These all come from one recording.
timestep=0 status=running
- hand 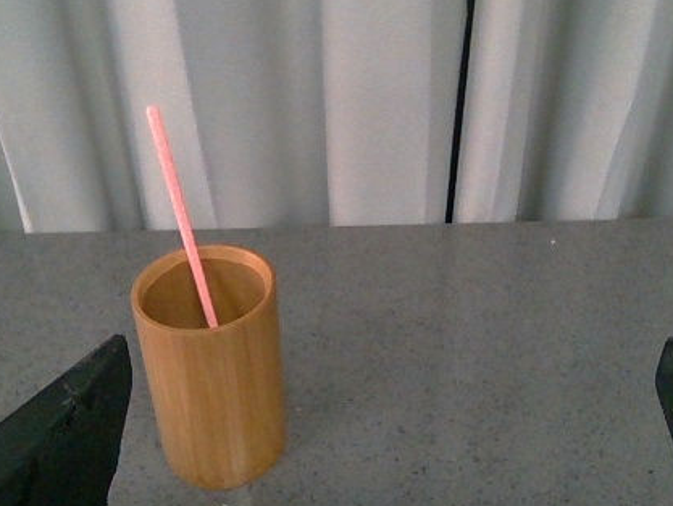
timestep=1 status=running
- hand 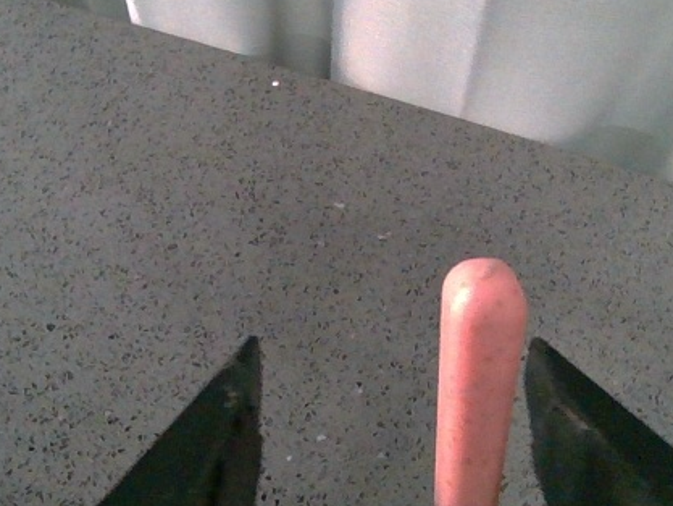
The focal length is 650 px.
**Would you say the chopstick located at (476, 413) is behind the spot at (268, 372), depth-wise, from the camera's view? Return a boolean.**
False

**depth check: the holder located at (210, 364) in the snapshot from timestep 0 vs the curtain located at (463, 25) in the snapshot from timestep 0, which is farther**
The curtain.

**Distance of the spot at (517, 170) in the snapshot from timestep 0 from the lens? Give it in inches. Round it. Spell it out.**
Twenty-six inches.

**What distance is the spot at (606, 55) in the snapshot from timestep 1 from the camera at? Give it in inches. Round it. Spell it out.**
Twelve inches.

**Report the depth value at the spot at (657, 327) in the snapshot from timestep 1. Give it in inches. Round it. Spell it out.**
Eleven inches.

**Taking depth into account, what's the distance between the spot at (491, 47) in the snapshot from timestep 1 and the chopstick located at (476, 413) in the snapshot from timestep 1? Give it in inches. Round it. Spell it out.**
Ten inches.

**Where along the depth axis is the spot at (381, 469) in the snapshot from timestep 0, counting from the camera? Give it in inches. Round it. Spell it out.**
Seventeen inches.

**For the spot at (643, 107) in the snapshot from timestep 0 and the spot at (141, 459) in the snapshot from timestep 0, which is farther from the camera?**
The spot at (643, 107) in the snapshot from timestep 0.

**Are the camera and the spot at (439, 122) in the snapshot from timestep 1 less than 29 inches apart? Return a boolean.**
True

